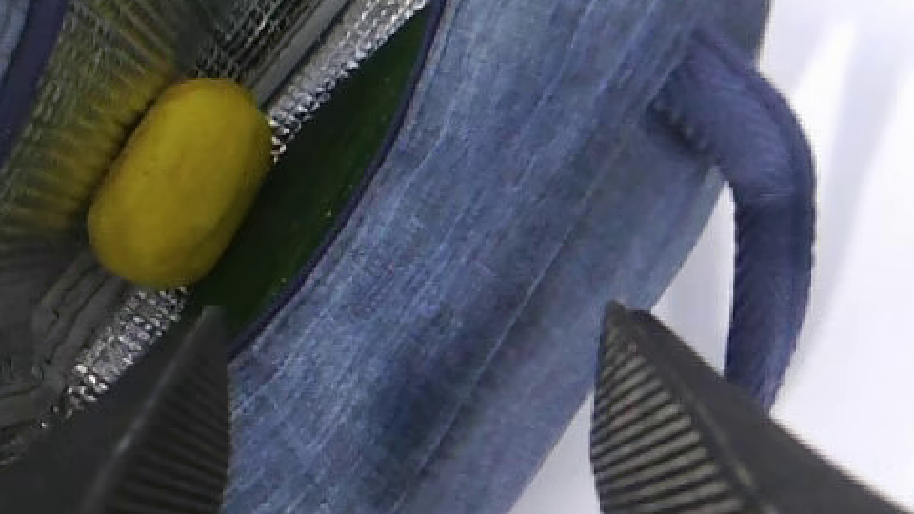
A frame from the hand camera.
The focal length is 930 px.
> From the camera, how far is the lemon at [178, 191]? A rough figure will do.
26cm
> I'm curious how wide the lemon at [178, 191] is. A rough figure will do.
4cm
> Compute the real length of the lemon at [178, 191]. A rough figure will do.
6cm
